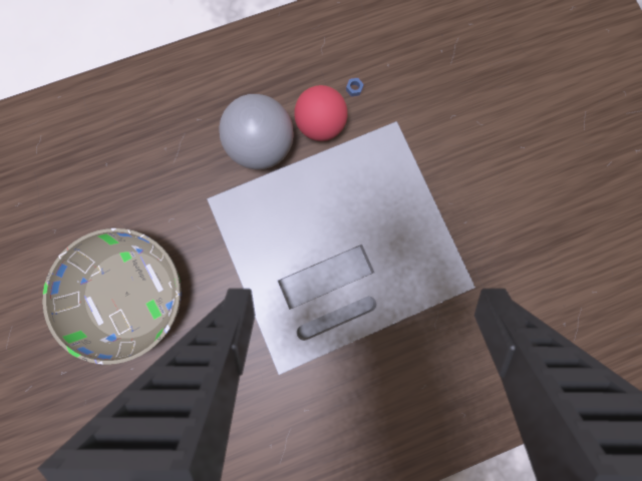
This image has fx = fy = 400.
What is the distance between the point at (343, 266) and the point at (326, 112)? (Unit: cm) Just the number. 11.6
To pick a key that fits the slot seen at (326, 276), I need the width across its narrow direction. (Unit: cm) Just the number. 2.2
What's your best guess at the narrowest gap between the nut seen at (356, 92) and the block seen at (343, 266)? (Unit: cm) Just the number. 5.0
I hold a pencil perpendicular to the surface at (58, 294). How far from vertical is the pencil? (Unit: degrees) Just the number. 69
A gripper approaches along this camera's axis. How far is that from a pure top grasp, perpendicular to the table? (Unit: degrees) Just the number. 7
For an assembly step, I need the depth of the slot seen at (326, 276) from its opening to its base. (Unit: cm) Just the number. 1.4
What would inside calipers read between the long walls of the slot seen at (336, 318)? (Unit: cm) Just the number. 1.1
